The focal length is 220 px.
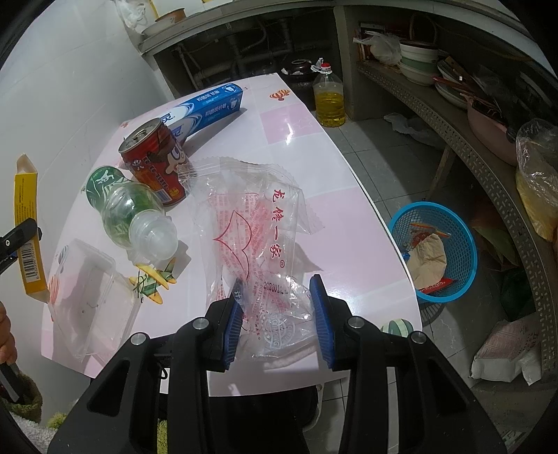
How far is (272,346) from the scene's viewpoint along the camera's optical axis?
0.352 feet

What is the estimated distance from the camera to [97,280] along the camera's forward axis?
0.667 ft

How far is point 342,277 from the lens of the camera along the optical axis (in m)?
0.149

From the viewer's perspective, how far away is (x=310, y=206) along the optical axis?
190 mm

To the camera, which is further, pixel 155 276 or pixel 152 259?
pixel 155 276

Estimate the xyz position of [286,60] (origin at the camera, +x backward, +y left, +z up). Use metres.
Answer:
(-1.110, -0.065, 1.145)

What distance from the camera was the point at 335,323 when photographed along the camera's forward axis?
0.078 metres

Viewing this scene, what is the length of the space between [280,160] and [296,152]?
0.021 m

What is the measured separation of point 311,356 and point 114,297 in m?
0.216

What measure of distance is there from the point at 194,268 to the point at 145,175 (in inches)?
4.45

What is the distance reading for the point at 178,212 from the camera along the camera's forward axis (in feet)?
0.745

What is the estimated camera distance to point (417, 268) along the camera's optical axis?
489 millimetres

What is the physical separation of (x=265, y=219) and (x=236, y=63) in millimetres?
1555

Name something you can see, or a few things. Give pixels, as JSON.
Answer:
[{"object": "clear plastic bag", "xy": [258, 238]}]

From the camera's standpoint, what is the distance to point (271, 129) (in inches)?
10.83

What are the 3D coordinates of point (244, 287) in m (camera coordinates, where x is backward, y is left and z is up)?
(-0.106, 0.017, -0.029)

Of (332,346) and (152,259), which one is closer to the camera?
(332,346)
